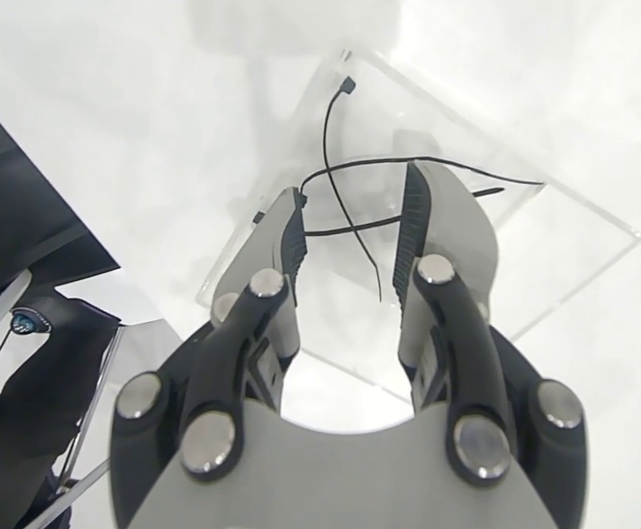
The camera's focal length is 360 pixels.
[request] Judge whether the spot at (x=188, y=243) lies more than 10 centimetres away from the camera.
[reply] yes
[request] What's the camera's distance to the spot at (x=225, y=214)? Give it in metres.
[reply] ~0.152 metres
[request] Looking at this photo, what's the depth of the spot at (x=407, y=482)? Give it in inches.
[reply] ~2.4 inches
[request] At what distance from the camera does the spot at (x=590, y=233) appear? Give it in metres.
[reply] ~0.134 metres
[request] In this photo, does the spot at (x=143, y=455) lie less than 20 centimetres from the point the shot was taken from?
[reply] yes
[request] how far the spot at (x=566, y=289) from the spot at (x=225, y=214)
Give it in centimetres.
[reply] ~15.0 centimetres
